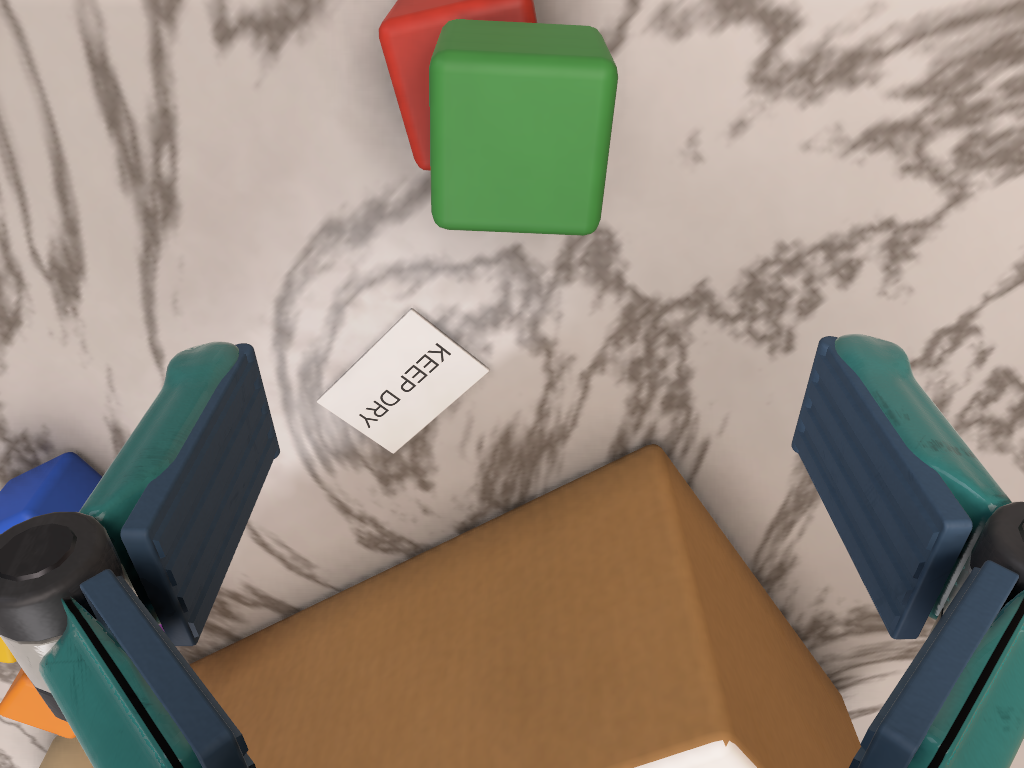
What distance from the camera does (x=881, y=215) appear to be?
0.387m

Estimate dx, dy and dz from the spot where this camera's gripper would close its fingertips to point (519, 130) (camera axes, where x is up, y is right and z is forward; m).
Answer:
(0.083, -0.002, 0.106)

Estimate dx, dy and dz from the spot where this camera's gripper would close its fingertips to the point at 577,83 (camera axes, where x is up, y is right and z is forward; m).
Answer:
(0.095, 0.016, 0.098)

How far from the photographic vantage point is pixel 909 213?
15.23 inches

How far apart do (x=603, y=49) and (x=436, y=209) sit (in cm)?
7.6

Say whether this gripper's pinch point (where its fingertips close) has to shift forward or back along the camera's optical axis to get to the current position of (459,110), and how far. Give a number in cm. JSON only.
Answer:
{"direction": "forward", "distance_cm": 10.3}

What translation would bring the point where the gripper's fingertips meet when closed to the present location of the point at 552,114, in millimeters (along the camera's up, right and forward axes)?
(87, 9, 103)

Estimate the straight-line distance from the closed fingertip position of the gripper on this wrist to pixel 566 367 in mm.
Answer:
308

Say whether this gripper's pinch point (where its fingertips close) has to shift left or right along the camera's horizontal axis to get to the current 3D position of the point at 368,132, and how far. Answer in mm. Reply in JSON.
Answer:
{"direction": "left", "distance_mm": 73}

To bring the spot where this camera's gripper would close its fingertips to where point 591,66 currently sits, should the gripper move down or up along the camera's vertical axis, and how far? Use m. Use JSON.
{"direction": "up", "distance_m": 0.100}

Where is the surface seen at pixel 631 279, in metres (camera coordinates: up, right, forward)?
(0.057, 0.065, 0.409)

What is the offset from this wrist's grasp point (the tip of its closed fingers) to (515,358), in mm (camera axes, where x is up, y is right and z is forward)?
(16, -2, 303)

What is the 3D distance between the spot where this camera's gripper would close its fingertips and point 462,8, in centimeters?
20.0

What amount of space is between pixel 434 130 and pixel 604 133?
0.055 m

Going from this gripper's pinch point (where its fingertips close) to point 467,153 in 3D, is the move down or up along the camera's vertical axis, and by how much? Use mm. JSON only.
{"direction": "up", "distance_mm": 77}

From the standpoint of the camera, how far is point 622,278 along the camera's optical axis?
40.8 cm

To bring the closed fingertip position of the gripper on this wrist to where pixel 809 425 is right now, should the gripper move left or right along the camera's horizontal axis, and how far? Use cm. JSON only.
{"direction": "right", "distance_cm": 4.8}

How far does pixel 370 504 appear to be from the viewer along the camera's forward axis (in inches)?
20.00

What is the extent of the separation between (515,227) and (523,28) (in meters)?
0.070

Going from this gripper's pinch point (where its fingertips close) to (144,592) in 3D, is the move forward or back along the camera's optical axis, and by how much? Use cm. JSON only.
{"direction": "back", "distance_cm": 3.0}
